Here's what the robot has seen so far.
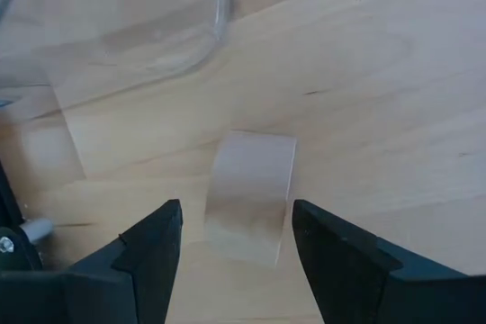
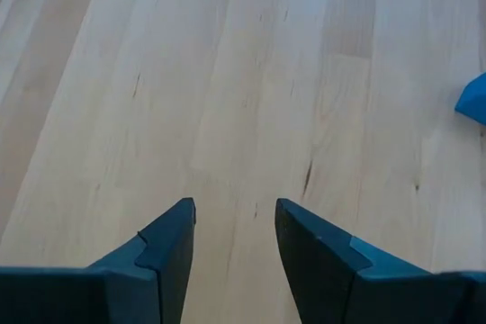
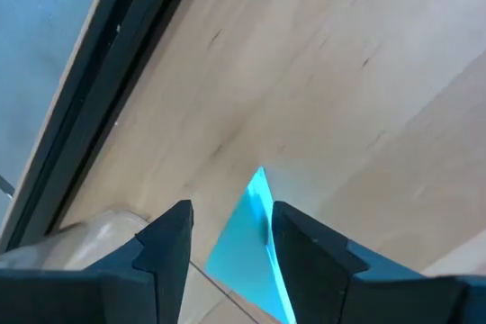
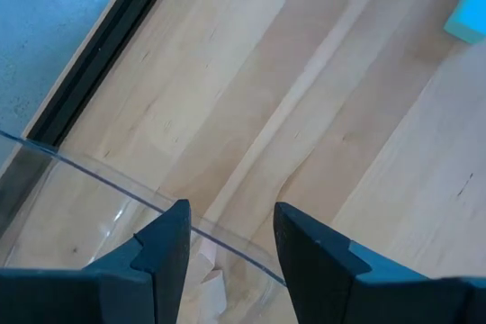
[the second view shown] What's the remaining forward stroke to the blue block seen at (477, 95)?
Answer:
Approximately 146 mm
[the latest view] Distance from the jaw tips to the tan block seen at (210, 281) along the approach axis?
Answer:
Approximately 106 mm
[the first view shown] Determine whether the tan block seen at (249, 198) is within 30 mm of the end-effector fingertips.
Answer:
Yes
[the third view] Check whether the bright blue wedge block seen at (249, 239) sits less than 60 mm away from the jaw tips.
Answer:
Yes
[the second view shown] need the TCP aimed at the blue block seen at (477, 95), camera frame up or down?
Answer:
Up
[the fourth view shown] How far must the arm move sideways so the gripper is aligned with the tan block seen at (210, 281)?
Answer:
Left: 6 mm
